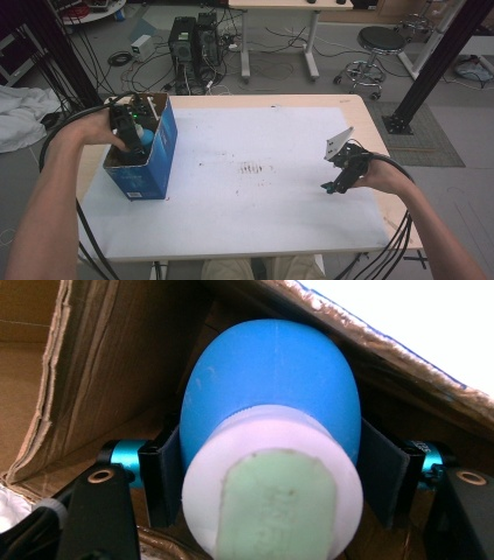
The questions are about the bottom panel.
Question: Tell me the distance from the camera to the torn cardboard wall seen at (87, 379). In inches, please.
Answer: I'd say 3.9 inches.

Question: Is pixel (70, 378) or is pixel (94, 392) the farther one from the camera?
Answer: The more distant is pixel (94, 392).

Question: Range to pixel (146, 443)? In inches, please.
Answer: About 3.2 inches from the camera.

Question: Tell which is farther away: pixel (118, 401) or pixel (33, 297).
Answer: pixel (33, 297)

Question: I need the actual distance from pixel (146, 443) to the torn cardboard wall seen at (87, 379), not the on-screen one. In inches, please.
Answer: 1.6 inches or so.

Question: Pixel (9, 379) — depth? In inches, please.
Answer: Looks like 5.3 inches.

